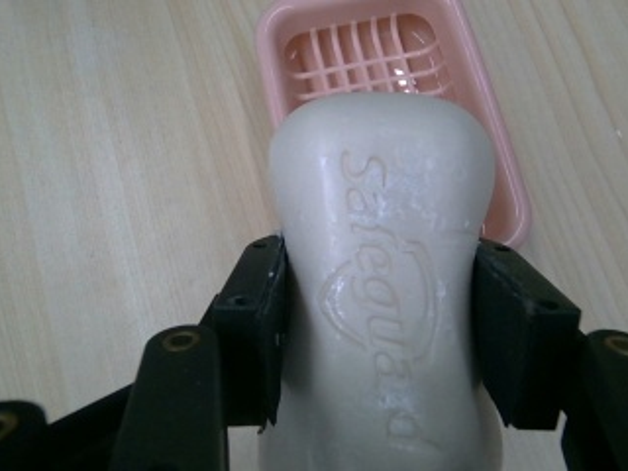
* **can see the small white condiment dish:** false
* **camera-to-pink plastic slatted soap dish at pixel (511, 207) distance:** 15.1 centimetres
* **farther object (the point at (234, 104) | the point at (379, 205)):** the point at (234, 104)
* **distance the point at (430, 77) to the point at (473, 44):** 2.2 centimetres
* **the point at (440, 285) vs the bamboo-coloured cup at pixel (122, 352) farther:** no bamboo-coloured cup in this image
